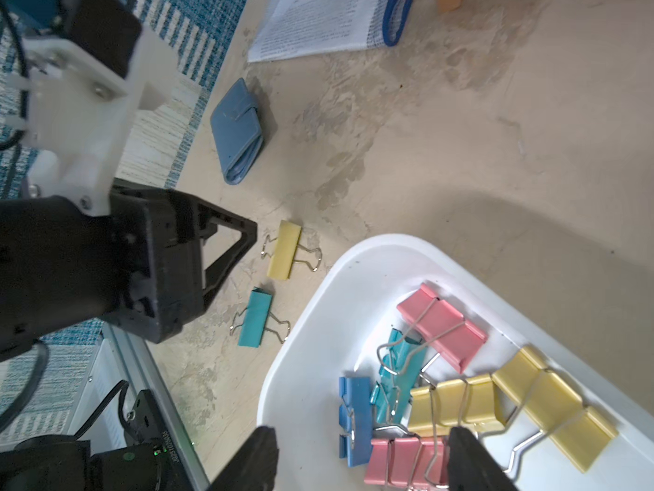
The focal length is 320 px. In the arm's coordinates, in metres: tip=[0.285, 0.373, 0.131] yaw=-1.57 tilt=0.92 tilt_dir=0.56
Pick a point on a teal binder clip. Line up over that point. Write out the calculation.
Teal binder clip: at (389, 398)
Going straight down, the gripper lands at: (465, 410)
Offset right in the image ~ -0.047 m
Offset up in the image ~ 0.004 m
Image right, in the arm's axes = (cos(yaw), sin(yaw)) = (cos(-1.57), sin(-1.57)) = (0.001, -1.000)
Image up, in the arm's axes = (-sin(yaw), cos(yaw)) = (1.000, 0.001)
Move = offset right * image right + offset up * image up = -0.047 * (0.001, -1.000) + 0.004 * (1.000, 0.001) = (0.004, 0.047) m
New position = tip + move = (0.285, 0.373) + (0.004, 0.047) = (0.289, 0.420) m
Length of the move = sqrt(0.004**2 + 0.047**2) = 0.047 m
Lined up before the move (within 0.02 m)? 0.047 >= 0.02, so no
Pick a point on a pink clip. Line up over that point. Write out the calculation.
Pink clip: at (458, 345)
Going straight down, the gripper lands at: (465, 410)
Offset right in the image ~ -0.001 m
Offset up in the image ~ 0.033 m
Image right, in the arm's axes = (cos(yaw), sin(yaw)) = (cos(-1.57), sin(-1.57)) = (0.001, -1.000)
Image up, in the arm's axes = (-sin(yaw), cos(yaw)) = (1.000, 0.001)
Move = offset right * image right + offset up * image up = -0.001 * (0.001, -1.000) + 0.033 * (1.000, 0.001) = (0.033, 0.001) m
New position = tip + move = (0.285, 0.373) + (0.033, 0.001) = (0.318, 0.374) m
Length of the move = sqrt(0.033**2 + 0.001**2) = 0.033 m
Lined up before the move (within 0.02 m)? 0.033 >= 0.02, so no
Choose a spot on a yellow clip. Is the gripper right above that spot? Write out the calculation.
Yellow clip: at (583, 437)
Going straight down, the gripper lands at: (465, 410)
Offset right in the image ~ 0.053 m
Offset up in the image ~ -0.007 m
Image right, in the arm's axes = (cos(yaw), sin(yaw)) = (cos(-1.57), sin(-1.57)) = (0.001, -1.000)
Image up, in the arm's axes = (-sin(yaw), cos(yaw)) = (1.000, 0.001)
Move = offset right * image right + offset up * image up = 0.053 * (0.001, -1.000) + (-0.007) * (1.000, 0.001) = (-0.007, -0.053) m
New position = tip + move = (0.285, 0.373) + (-0.007, -0.053) = (0.278, 0.320) m
Length of the move = sqrt((-0.007)**2 + (-0.053)**2) = 0.053 m
Lined up (within 0.02 m)? 0.053 >= 0.02, so no
